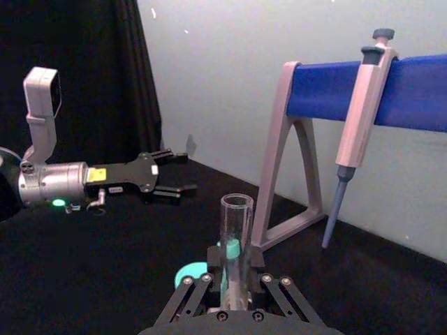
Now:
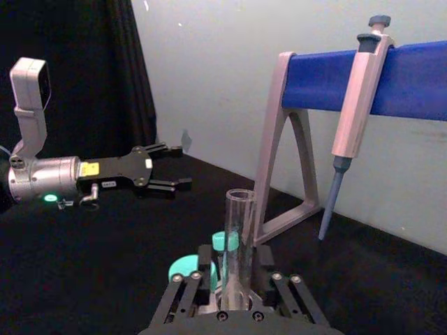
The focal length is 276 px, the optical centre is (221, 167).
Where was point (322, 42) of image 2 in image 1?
[327, 51]
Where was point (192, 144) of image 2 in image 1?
[197, 149]
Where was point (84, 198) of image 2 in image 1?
[92, 203]
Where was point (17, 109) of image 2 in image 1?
[29, 116]
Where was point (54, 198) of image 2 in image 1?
[62, 203]
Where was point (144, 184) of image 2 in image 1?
[150, 190]
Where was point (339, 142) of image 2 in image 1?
[343, 152]
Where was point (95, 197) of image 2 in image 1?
[102, 202]
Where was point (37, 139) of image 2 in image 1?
[47, 145]
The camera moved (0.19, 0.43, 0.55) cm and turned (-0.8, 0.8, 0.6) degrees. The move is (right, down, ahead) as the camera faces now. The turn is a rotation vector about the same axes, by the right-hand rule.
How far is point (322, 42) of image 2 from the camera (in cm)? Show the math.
In image 1: (327, 51)
Lens distortion: small
Without the rotation = (327, 51) rotated by (0.8, -0.8, -0.6) degrees = (322, 46)
Shift in y = 46 − 42 = 4 px, too small to triangulate
Depth by eye ≈ 43.8 cm
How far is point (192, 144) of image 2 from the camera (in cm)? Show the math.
In image 1: (197, 149)
Lens distortion: small
Without the rotation = (197, 149) rotated by (0.8, -0.8, -0.6) degrees = (193, 145)
Shift in x = 193 − 192 = 1 px, too small to triangulate
Depth by eye ≈ 85.9 cm
